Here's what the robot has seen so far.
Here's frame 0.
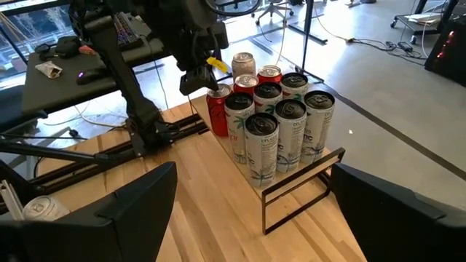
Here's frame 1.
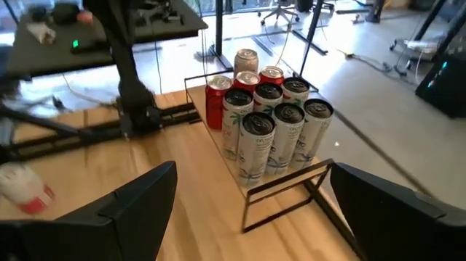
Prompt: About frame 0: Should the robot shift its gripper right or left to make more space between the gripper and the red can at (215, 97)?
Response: right

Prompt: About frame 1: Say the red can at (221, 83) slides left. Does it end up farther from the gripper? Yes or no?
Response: Yes.

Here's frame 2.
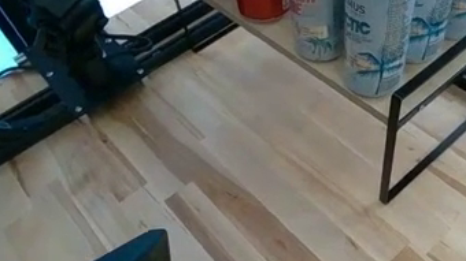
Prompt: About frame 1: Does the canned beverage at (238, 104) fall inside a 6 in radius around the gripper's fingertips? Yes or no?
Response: No.

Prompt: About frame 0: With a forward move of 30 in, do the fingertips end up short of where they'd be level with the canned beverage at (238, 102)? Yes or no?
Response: No.

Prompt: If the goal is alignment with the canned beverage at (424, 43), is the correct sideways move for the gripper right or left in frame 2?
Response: right

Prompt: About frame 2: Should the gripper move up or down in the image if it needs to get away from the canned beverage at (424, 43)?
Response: down

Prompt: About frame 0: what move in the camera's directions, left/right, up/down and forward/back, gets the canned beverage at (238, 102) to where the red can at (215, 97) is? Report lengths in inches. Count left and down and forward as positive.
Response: (1.9, -0.7, 2.9)

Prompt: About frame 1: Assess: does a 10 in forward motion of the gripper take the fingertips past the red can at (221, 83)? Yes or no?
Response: No.

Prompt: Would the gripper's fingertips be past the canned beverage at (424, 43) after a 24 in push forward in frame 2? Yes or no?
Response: Yes.

